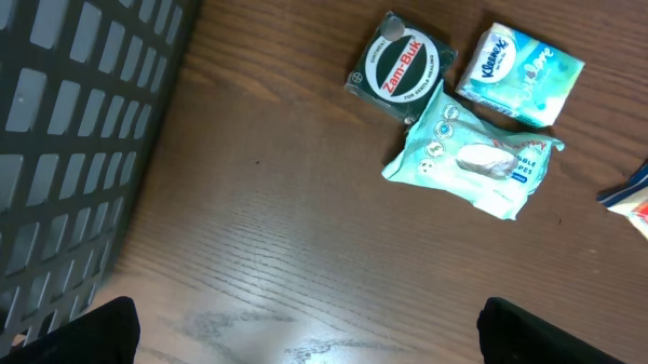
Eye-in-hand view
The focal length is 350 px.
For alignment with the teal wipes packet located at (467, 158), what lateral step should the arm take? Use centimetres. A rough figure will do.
13 right

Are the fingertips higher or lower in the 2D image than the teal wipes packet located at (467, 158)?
lower

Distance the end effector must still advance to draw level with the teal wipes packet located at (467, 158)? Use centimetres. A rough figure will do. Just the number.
19

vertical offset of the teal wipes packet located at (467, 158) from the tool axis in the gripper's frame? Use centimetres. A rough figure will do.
2 down

